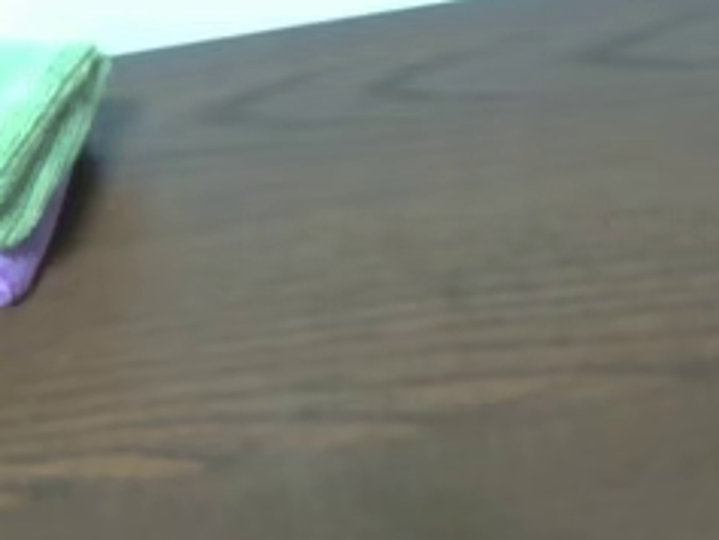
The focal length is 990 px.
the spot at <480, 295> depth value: 378 millimeters
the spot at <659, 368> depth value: 332 millimeters
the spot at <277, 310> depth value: 389 millimeters
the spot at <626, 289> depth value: 369 millimeters
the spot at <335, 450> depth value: 323 millimeters
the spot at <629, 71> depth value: 510 millimeters
